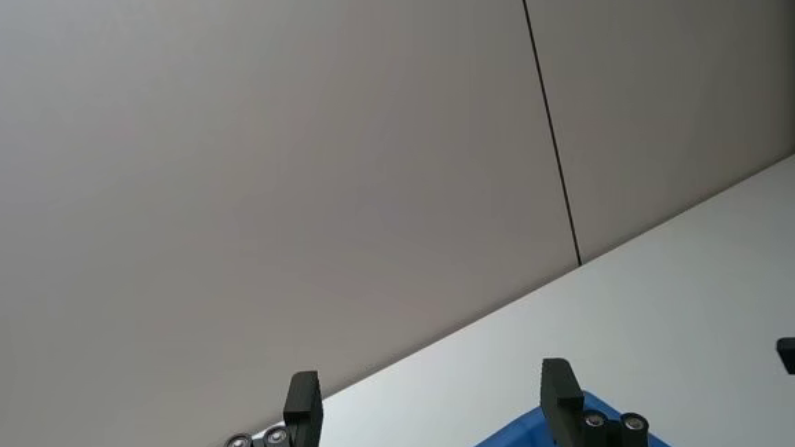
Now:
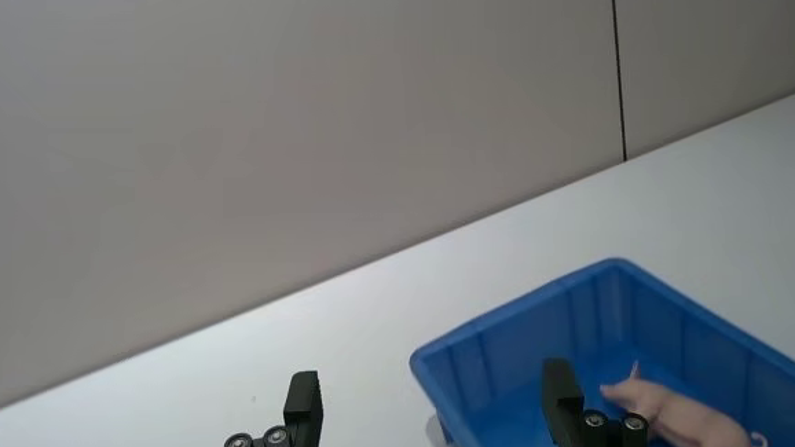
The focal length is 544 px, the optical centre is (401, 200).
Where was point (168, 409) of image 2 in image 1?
out of view
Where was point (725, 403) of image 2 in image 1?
out of view
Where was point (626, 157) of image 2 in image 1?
[580, 261]
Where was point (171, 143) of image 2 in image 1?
[109, 292]
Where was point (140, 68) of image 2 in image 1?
[75, 218]
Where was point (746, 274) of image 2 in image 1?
[709, 386]
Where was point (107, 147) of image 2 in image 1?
[39, 302]
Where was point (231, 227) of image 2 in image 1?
[176, 373]
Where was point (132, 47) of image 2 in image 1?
[67, 198]
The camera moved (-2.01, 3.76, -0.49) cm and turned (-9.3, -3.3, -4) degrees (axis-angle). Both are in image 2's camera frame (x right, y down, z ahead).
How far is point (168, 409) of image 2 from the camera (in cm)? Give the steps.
Match in image 1: out of view, so can't triangulate
Depth by eye ≈ 46.7 cm
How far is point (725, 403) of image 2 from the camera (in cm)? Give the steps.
Match in image 1: out of view, so can't triangulate
Depth by eye ≈ 32.9 cm
